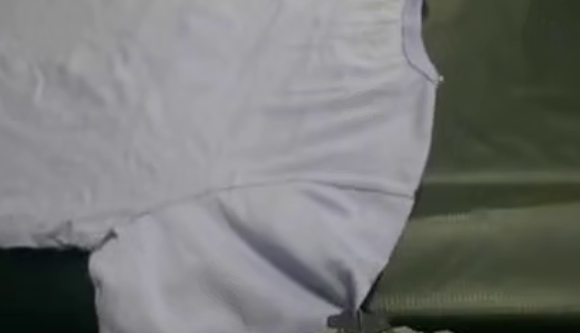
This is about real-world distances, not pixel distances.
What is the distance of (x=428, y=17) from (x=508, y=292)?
0.27 m

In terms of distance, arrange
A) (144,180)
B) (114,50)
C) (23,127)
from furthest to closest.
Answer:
(114,50), (23,127), (144,180)

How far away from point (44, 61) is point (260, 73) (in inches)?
7.89

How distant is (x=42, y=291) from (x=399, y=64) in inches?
11.94

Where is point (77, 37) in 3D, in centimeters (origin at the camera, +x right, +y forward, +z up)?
(-19.6, 46.9, 11.9)

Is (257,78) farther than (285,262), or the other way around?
(257,78)

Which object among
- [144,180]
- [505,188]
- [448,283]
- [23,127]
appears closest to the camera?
[448,283]

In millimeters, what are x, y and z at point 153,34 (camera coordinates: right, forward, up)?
(-124, 455, 119)

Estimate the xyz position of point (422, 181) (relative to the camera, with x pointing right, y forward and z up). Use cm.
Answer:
(8.8, 30.4, -1.0)

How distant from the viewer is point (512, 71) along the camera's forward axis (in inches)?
14.30

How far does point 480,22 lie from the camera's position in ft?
1.35

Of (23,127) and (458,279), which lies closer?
(458,279)

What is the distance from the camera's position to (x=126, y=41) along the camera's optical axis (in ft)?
1.48

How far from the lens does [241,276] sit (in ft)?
0.89

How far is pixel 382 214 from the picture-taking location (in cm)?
29.2

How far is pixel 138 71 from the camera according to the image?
1.369ft

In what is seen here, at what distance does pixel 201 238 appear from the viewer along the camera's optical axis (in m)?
0.29

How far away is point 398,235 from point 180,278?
5.19 inches

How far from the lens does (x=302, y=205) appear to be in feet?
0.97

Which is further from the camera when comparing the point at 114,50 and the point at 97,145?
the point at 114,50

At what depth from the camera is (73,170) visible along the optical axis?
0.35 meters

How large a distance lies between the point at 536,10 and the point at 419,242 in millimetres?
271

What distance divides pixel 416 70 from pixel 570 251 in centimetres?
18.7
